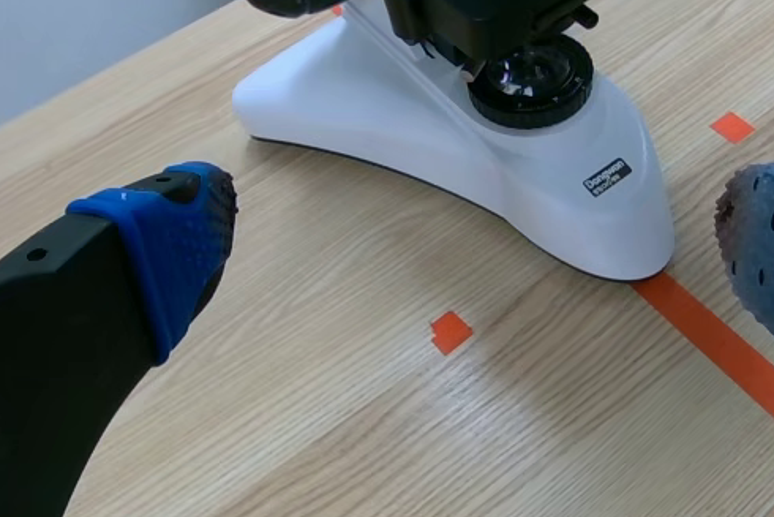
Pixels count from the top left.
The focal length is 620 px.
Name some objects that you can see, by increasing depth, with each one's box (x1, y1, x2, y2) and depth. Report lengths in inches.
orange tape: [431, 311, 472, 356]; 13.1 in
orange tape: [711, 112, 755, 144]; 14.9 in

